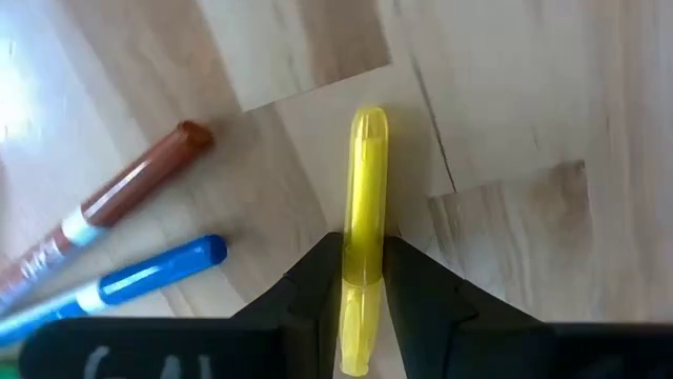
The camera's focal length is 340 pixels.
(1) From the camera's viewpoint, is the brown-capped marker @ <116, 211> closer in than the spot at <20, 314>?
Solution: yes
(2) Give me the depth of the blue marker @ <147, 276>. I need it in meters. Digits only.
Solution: 0.103
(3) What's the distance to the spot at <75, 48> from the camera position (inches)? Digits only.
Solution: 3.6
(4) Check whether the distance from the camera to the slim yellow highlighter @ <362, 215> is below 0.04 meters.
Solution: no
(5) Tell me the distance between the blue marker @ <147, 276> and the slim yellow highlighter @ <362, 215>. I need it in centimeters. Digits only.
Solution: 6.8
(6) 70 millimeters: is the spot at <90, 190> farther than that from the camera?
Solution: yes
